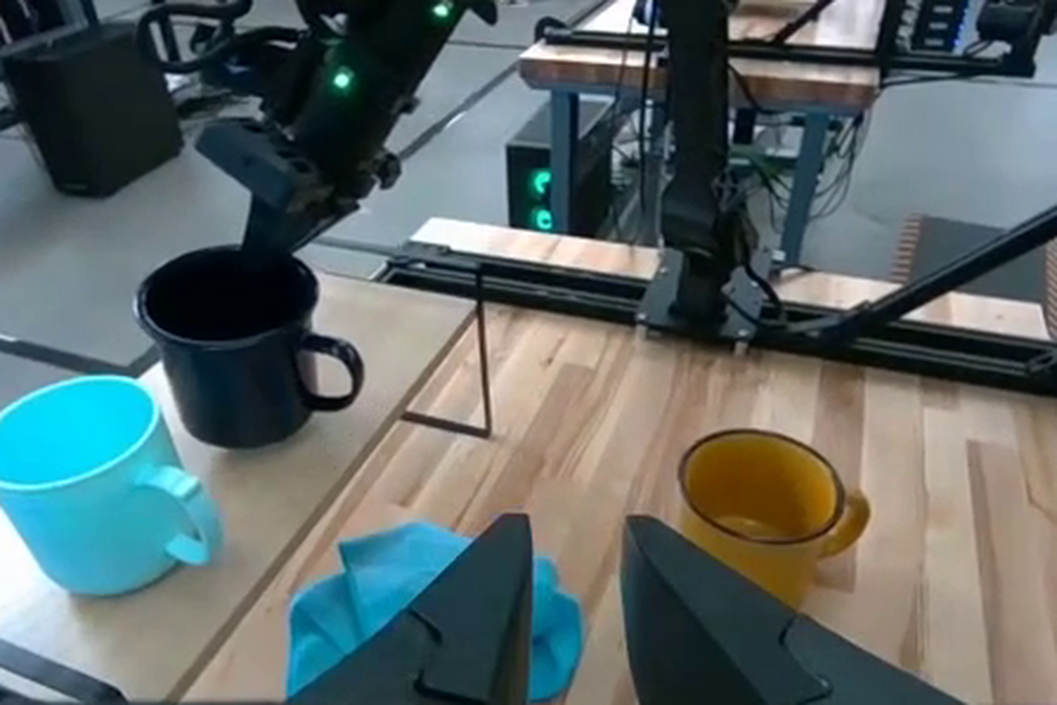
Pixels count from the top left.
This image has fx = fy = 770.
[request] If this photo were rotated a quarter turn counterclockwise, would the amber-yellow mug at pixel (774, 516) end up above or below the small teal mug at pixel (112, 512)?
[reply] above
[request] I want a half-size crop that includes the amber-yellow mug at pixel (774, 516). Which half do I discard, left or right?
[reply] left
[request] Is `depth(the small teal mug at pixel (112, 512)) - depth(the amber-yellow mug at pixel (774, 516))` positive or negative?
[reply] negative
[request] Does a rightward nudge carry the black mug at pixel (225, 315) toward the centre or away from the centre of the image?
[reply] toward the centre
